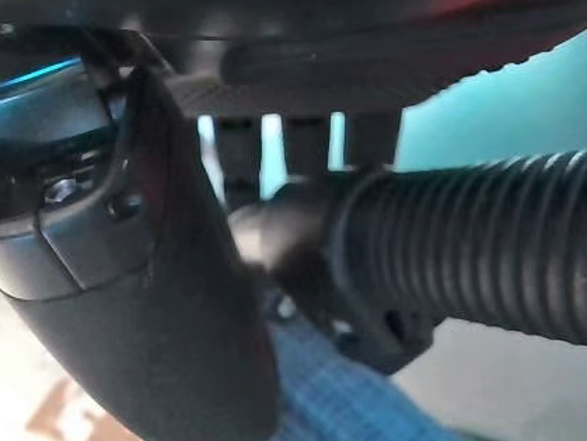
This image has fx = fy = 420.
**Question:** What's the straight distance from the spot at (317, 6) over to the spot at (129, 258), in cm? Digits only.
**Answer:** 3.8

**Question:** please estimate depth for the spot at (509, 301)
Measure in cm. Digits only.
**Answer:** 7.8

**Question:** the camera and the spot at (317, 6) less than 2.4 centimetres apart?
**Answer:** No.

